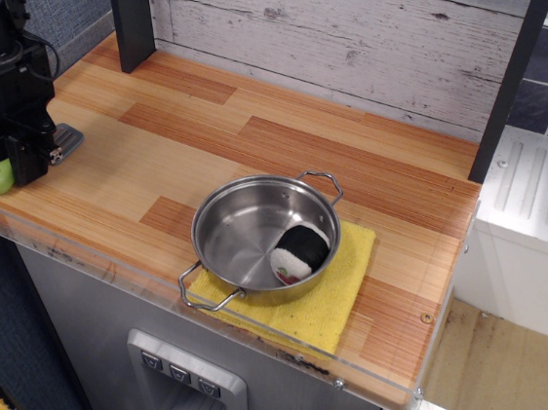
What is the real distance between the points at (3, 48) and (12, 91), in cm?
3.5
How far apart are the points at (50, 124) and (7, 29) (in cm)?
7.0
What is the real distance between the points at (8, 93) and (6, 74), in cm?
1.4
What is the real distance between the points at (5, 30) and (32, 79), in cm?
4.4
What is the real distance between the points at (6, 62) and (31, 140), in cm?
6.1
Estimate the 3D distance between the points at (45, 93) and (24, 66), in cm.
3.0
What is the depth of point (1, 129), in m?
0.461
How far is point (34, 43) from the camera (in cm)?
43.0
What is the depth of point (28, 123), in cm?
42.7
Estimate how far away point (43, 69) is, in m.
0.445
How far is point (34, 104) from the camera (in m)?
0.446
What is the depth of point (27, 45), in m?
0.428
